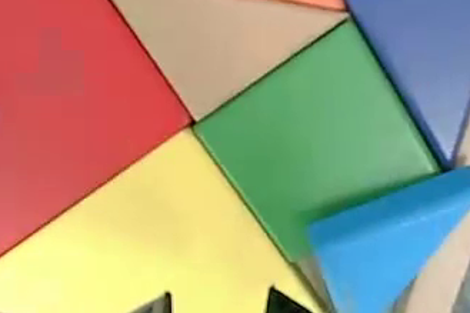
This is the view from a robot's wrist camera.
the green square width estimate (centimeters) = 3
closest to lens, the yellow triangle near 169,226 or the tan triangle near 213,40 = tan triangle
